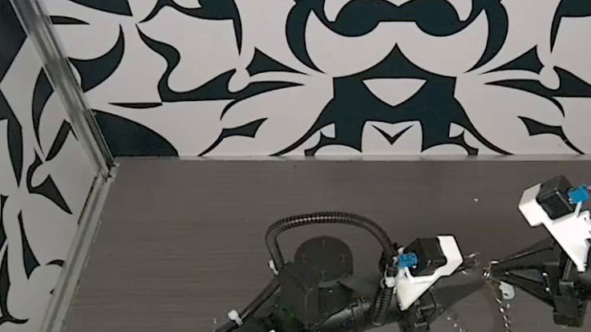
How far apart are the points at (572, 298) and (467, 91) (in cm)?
64.7
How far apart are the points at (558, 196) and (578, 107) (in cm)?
69.1
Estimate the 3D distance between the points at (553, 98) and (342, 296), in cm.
76.5
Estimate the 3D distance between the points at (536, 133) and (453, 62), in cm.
25.3
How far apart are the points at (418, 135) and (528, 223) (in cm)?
66.4
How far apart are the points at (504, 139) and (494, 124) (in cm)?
4.7
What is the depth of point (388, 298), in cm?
59.0
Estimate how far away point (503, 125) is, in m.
1.218
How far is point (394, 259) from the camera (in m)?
0.573
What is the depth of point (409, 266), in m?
0.586
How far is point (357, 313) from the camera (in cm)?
63.1
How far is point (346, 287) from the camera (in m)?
0.588
